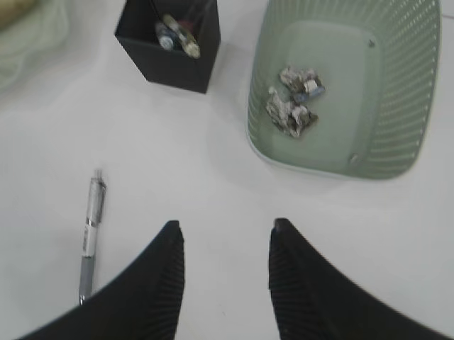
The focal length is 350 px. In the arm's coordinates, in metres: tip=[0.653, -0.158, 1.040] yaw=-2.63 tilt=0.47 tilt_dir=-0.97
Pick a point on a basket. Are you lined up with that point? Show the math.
Basket: pixel (372, 49)
Where the gripper would land: (231, 189)
Error right in the picture ≈ 0.161 m
Error up in the picture ≈ 0.156 m
Picture right, in the arm's axes = (cos(yaw), sin(yaw)) = (cos(-2.63), sin(-2.63)) = (-0.872, -0.490)
Picture up, in the arm's axes = (-sin(yaw), cos(yaw)) = (0.490, -0.872)
Move = error right * picture right + error up * picture up = 0.161 * (-0.872, -0.490) + 0.156 * (0.490, -0.872) = (-0.064, -0.215) m
Goal = tip + move = (0.653, -0.158) + (-0.064, -0.215) = (0.589, -0.373) m
Length of the move = sqrt((-0.064)^2 + (-0.215)^2) = 0.224 m
Lined up (within 0.02 m)? 0.224 >= 0.02, so no
